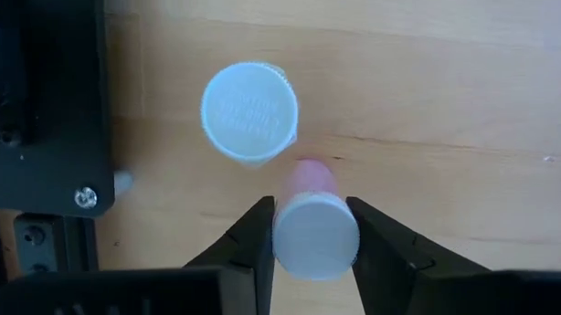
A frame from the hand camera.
[INFO] straight-line distance the upright pink white-capped medicine bottle seen at column 313, row 225 to the spot at column 439, row 199: 93 mm
[INFO] depth at the spot at column 439, row 199: 147 mm
[INFO] depth of the upright pink white-capped medicine bottle seen at column 313, row 225: 86 mm
[INFO] the spot at column 367, row 108 depth value: 139 mm
